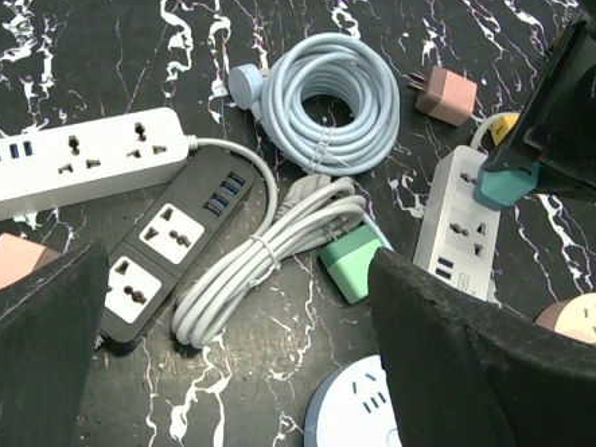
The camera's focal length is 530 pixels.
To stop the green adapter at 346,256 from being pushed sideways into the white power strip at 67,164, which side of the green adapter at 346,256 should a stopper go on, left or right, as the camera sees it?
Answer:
Left
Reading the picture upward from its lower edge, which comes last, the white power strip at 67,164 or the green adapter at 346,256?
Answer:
The white power strip
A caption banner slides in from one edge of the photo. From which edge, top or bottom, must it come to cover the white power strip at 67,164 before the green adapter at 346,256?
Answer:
Top
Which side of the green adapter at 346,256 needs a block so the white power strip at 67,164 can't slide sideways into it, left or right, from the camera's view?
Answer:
Left
